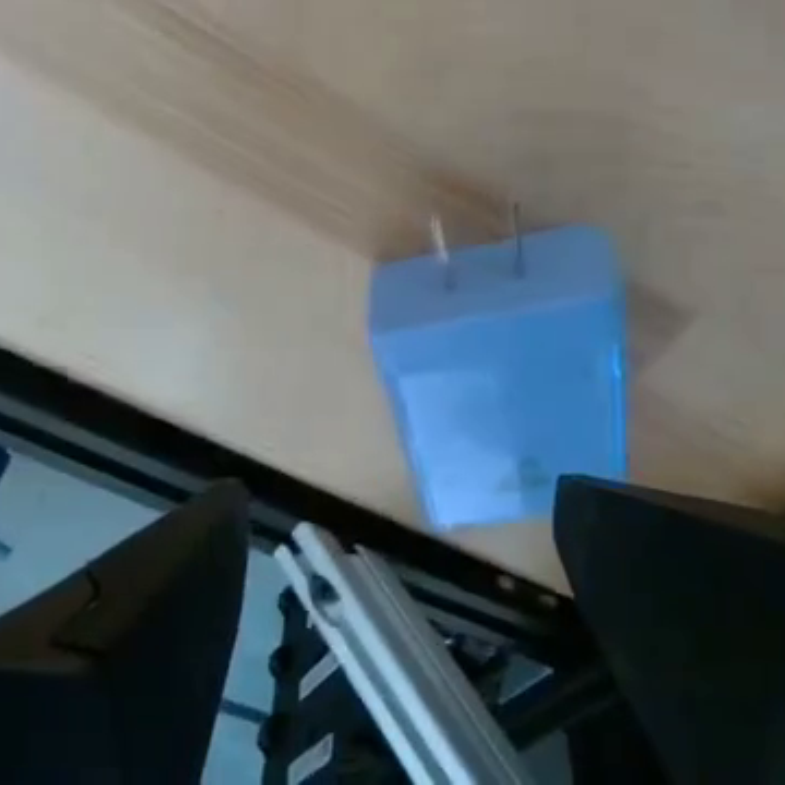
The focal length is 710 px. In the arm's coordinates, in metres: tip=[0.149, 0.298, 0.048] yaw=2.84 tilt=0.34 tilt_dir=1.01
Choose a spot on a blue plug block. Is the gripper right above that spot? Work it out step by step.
Blue plug block: at (504, 404)
Going straight down, the gripper lands at: (415, 384)
Error right in the picture ~ 0.018 m
Error up in the picture ~ -0.004 m
Picture right, in the arm's axes = (cos(yaw), sin(yaw)) = (cos(2.84), sin(2.84)) = (-0.955, 0.297)
Picture up, in the arm's axes = (-sin(yaw), cos(yaw)) = (-0.297, -0.955)
Move = error right * picture right + error up * picture up = 0.018 * (-0.955, 0.297) + (-0.004) * (-0.297, -0.955) = (-0.016, 0.009) m
New position = tip + move = (0.149, 0.298) + (-0.016, 0.009) = (0.133, 0.307) m
Distance to move = sqrt((-0.016)**2 + 0.009**2) = 0.018 m
Lined up (within 0.02 m)? 0.018 < 0.02, so yes
